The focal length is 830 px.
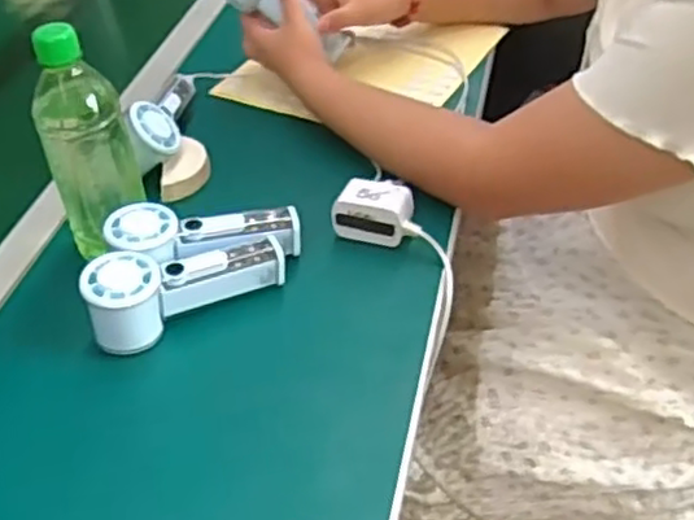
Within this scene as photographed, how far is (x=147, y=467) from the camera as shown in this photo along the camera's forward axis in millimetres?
578

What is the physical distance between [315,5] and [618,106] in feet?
1.254

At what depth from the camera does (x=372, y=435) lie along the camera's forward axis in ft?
1.850

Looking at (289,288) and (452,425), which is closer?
(289,288)

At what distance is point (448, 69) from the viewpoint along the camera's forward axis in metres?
0.887

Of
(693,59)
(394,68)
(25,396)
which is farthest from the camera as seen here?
(394,68)

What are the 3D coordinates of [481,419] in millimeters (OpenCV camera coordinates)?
(123, 146, 776)

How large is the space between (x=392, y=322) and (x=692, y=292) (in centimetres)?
29.1

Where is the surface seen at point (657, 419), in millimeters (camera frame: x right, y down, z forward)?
(274, 141, 759)

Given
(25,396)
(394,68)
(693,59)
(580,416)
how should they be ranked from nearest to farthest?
(693,59) → (25,396) → (580,416) → (394,68)

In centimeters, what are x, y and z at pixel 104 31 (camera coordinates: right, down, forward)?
(-46.8, -44.0, 156.0)

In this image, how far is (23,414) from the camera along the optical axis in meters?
0.597

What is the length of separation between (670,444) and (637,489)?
51mm

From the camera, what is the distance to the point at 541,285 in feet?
2.802

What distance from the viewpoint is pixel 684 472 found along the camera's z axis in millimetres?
773

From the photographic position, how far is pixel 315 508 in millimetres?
536

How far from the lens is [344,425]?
57.9 cm

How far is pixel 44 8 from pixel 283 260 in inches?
40.07

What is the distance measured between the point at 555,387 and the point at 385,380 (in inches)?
9.11

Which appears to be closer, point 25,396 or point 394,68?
point 25,396

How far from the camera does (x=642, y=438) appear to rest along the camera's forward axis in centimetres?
76.9

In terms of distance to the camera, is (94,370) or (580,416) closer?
(94,370)

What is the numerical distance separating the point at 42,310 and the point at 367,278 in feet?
0.869
